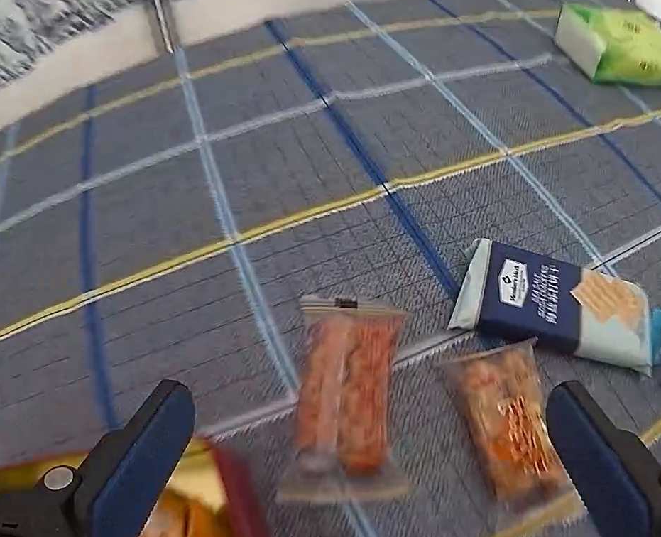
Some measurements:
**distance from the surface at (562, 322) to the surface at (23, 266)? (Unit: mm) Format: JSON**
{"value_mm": 366}

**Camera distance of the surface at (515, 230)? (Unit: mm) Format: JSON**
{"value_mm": 265}

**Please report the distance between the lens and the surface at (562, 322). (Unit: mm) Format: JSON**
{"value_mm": 212}

